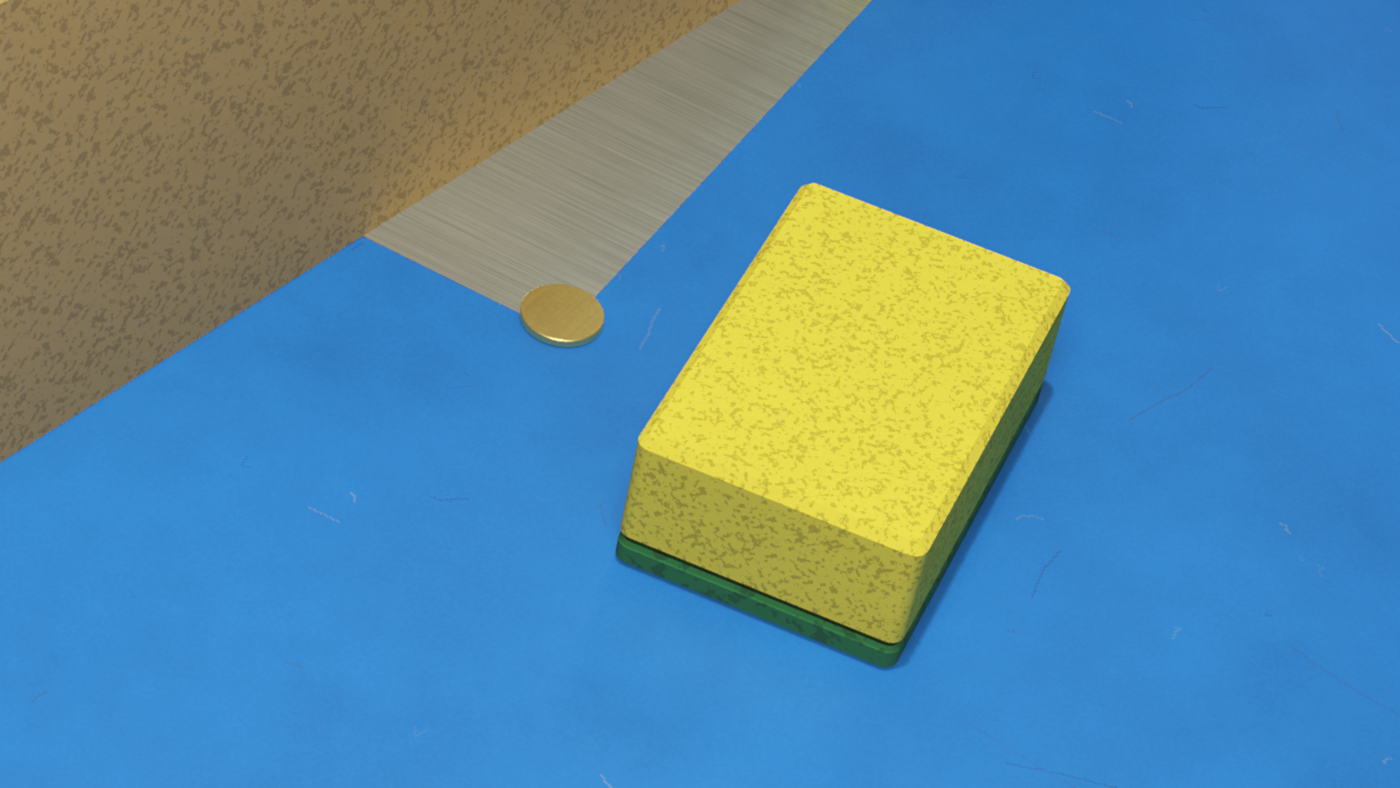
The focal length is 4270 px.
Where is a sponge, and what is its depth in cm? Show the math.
Location: (841, 423)
Opposite edges: (689, 358), (994, 481)
Size in the image = √((994 − 689)² + (481 − 358)²) = 329 px
Real size ≈ 7.1 cm
Depth = focal length × real size / size in the image = 4270 × 7.1 / 329 = 92.1 cm
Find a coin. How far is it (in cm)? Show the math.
Location: (561, 315)
Opposite edges: (520, 307), (603, 323)
Size in the image = √((603 − 520)² + (323 − 307)²) = 85 px
Real size ≈ 1.8 cm
Depth = focal length × real size / size in the image = 4270 × 1.8 / 85 = 90.4 cm
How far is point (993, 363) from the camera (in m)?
0.87
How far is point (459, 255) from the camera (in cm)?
92.0
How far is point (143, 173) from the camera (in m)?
0.84
